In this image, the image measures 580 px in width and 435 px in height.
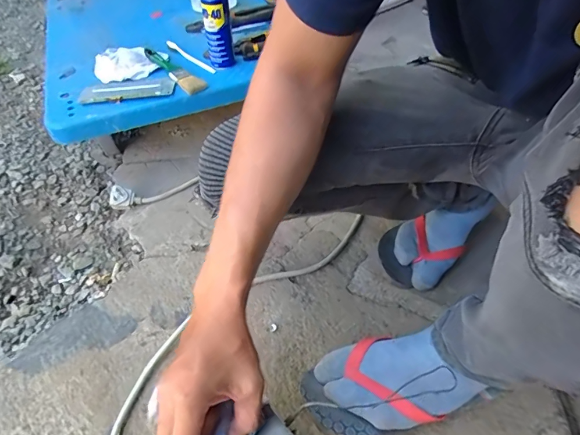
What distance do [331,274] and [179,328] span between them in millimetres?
268

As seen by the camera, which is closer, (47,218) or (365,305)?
(365,305)

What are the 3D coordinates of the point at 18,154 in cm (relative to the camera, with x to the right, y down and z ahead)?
(-64.3, -14.8, 86.7)

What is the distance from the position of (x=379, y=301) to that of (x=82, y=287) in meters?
0.505

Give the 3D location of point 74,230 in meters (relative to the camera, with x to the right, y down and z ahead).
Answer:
(-0.426, 0.025, 0.733)

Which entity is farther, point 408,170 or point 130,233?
point 130,233

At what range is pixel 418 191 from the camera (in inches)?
22.88

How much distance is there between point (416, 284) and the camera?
2.146 feet

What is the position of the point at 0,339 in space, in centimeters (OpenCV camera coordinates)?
(-44.6, 18.8, 56.4)

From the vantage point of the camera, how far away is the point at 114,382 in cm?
51.4

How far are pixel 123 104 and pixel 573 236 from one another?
720 mm

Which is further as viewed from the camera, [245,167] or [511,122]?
[511,122]

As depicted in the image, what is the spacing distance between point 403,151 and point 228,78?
451mm

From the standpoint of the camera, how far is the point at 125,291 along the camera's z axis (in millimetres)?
615

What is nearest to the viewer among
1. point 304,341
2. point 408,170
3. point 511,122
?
point 511,122

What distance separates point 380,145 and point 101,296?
499mm

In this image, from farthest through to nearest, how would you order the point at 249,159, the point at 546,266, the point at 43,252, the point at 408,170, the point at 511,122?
the point at 43,252 → the point at 408,170 → the point at 511,122 → the point at 249,159 → the point at 546,266

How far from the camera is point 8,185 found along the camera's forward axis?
0.796 meters

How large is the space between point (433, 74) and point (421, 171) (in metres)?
0.140

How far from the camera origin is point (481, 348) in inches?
13.87

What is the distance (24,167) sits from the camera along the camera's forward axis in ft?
2.745

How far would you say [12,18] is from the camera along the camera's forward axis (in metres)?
1.356

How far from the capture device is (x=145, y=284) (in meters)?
0.627
